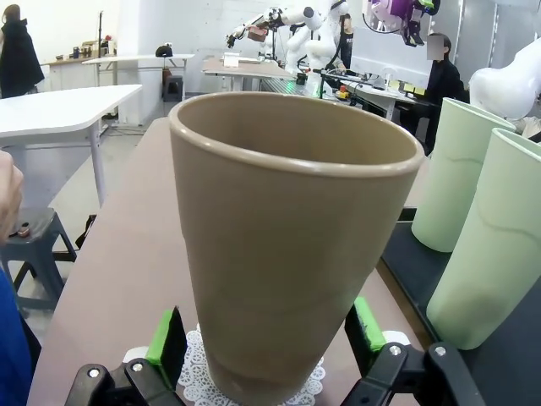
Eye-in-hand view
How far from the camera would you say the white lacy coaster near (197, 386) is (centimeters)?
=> 16.2 cm
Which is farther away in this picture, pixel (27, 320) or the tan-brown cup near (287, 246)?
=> pixel (27, 320)
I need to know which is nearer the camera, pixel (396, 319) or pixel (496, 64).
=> pixel (396, 319)
